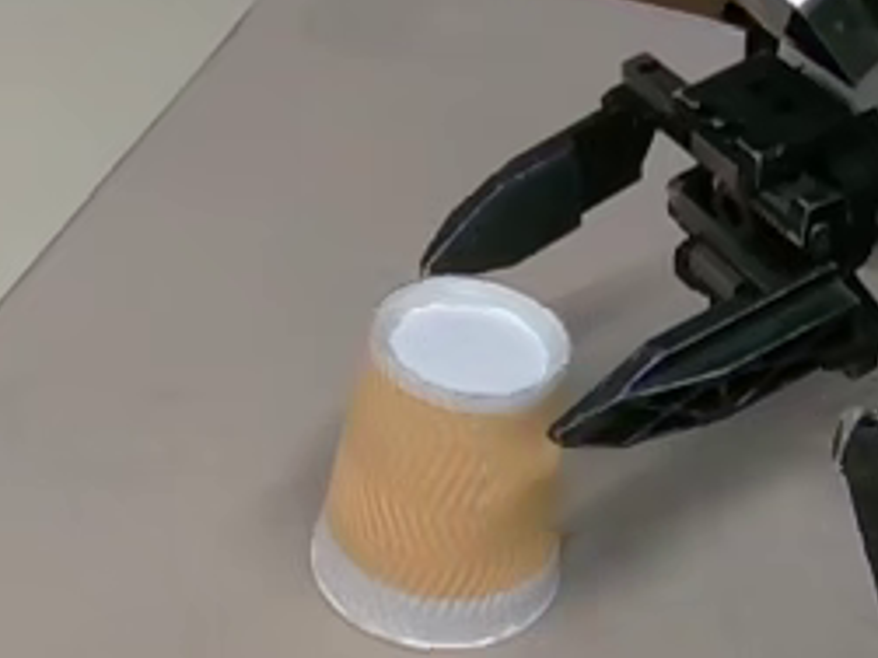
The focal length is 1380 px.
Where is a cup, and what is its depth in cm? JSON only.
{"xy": [439, 530], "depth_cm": 36.5}
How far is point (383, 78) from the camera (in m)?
0.650
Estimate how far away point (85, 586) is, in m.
0.393
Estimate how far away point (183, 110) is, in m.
0.615
